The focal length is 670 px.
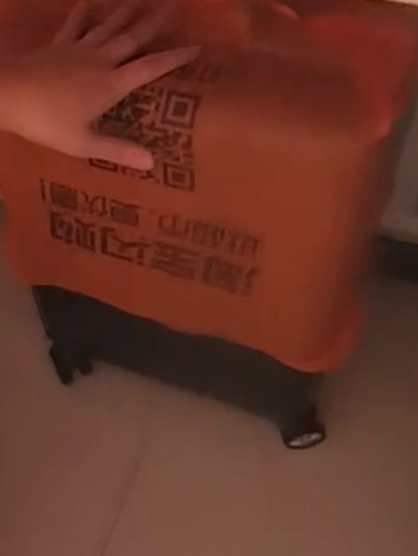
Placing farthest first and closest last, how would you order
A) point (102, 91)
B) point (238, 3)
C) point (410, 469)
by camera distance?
point (410, 469) → point (238, 3) → point (102, 91)

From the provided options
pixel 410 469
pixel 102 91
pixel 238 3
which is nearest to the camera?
pixel 102 91

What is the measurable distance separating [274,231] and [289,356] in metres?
0.199

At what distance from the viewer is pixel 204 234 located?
0.621 metres

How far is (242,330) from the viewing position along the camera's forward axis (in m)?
0.740

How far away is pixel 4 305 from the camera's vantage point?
109.2 cm

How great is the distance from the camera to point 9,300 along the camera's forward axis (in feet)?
3.581

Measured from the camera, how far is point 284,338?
728mm

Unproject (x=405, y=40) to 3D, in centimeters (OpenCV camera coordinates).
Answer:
(14.9, -18.0, 50.0)

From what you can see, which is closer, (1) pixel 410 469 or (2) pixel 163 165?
(2) pixel 163 165

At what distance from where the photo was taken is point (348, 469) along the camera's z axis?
3.737 ft

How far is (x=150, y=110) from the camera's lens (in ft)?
1.744

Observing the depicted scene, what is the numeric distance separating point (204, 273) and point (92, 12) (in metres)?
0.271

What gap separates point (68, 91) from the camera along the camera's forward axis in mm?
485

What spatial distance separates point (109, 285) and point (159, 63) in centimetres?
30.7

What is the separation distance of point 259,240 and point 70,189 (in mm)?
192

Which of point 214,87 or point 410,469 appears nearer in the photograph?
point 214,87

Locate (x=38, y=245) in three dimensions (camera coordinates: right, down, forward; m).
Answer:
(-0.195, -0.037, 0.761)

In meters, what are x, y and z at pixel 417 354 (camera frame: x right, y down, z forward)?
(0.335, 0.121, 1.123)

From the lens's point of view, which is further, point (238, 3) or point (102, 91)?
point (238, 3)

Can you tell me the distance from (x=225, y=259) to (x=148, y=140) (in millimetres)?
150

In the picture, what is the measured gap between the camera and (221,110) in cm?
51.9

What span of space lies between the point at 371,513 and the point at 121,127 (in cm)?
80.6
